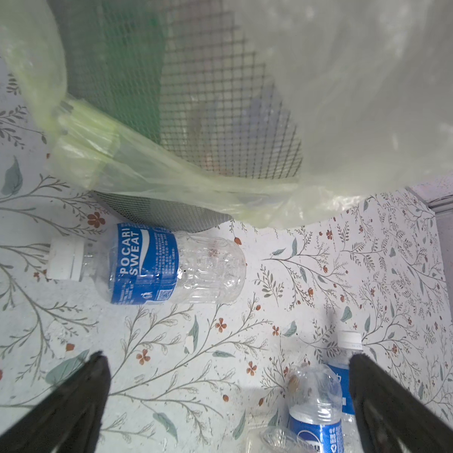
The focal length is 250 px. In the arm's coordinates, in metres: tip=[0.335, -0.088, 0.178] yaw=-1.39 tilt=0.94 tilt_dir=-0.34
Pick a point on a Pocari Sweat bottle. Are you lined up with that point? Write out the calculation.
Pocari Sweat bottle: at (348, 338)
Where the gripper would land if lowered straight down: (132, 334)
Offset right in the picture ≈ 0.265 m
Offset up in the picture ≈ -0.016 m
Picture right, in the arm's axes = (cos(yaw), sin(yaw)) = (cos(-1.39), sin(-1.39)) = (0.180, -0.984)
Picture up, in the arm's axes = (-sin(yaw), cos(yaw)) = (0.984, 0.180)
Move = offset right × picture right + offset up × picture up = 0.265 × (0.180, -0.984) + (-0.016) × (0.984, 0.180) = (0.032, -0.264) m
Target = tip + move = (0.335, -0.088) + (0.032, -0.264) = (0.367, -0.352) m
Distance to move = √(0.032² + (-0.264)²) = 0.266 m
Lined up (within 0.02 m)? 0.266 ≥ 0.02, so no
